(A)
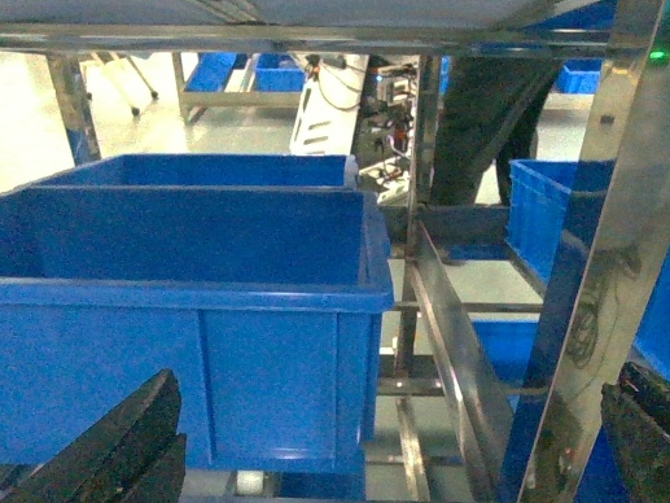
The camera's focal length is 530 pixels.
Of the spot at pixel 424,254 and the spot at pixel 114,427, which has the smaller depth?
the spot at pixel 114,427
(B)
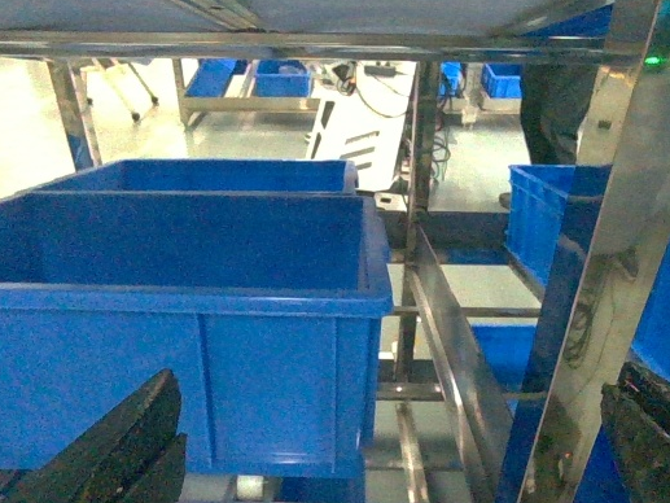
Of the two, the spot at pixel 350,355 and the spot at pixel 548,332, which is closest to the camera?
the spot at pixel 548,332
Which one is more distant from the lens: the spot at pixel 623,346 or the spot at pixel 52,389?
the spot at pixel 52,389
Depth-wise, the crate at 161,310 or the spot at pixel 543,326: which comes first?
the spot at pixel 543,326
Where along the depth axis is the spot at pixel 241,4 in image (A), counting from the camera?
approximately 35.8 cm
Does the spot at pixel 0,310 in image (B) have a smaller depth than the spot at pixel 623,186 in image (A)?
no
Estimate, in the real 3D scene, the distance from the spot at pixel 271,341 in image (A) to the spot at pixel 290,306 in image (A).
approximately 4.0 cm
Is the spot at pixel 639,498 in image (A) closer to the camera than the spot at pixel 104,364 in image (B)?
yes
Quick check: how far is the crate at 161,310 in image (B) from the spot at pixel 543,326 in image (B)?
approximately 25.3 cm
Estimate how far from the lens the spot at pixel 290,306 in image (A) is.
approximately 36.5 cm
